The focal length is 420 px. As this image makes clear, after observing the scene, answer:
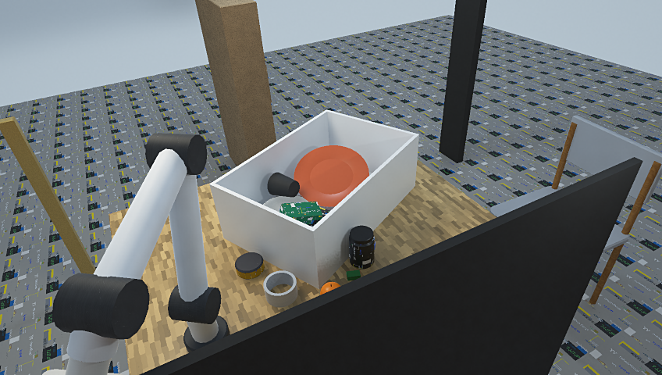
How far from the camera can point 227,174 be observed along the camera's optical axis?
4.311 ft

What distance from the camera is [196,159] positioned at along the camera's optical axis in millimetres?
871

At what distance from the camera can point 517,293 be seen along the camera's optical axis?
0.989m

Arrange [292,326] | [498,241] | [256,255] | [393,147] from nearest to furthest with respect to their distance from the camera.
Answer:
1. [292,326]
2. [498,241]
3. [256,255]
4. [393,147]

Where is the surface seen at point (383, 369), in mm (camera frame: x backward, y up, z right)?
(-869, -375, 109)

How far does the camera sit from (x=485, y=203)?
9.097 ft

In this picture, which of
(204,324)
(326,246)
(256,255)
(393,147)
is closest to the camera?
(204,324)

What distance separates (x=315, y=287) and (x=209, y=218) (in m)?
0.512

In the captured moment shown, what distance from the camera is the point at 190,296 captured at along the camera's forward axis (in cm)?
95.8

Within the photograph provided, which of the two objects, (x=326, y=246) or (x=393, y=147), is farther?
(x=393, y=147)

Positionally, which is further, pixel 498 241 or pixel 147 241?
pixel 498 241

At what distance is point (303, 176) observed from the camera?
1492mm

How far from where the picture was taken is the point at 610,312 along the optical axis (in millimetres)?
2043

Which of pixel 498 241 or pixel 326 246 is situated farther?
pixel 326 246

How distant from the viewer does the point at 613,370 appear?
180.3 centimetres

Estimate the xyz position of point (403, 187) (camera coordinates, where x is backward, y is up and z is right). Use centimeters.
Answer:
(-149.8, 0.1, 26.0)

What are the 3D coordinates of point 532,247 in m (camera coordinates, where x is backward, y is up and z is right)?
(-0.905, -0.128, 0.432)

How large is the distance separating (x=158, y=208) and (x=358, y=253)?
0.633 m

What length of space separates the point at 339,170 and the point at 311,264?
17.49 inches

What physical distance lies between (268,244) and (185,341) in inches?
13.49

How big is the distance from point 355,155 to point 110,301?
1064 mm

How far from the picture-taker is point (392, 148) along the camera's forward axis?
1.548 metres

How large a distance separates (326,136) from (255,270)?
67.9 centimetres
